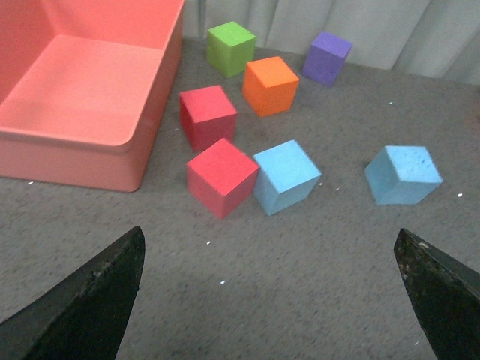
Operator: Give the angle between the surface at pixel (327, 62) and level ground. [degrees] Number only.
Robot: 88
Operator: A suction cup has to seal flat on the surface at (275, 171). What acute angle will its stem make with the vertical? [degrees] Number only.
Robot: 1
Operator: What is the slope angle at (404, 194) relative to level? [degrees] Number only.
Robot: 88
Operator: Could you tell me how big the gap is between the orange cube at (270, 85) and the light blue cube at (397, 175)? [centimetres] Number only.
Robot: 15.3
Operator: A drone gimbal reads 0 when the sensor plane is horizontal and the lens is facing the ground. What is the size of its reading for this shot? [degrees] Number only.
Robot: 37
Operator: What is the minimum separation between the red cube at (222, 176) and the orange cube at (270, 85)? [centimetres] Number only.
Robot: 12.4
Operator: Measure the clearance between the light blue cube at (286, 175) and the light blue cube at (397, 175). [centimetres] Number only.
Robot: 9.9
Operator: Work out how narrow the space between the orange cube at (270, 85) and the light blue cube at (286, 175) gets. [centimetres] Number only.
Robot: 10.4
